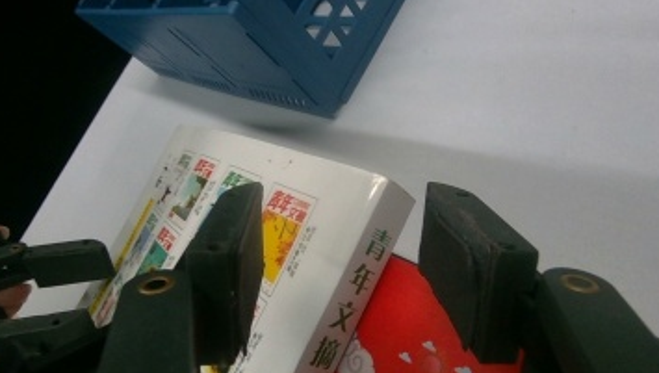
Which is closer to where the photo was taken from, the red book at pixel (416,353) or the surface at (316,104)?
The red book at pixel (416,353)

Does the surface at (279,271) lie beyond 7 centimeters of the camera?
Yes

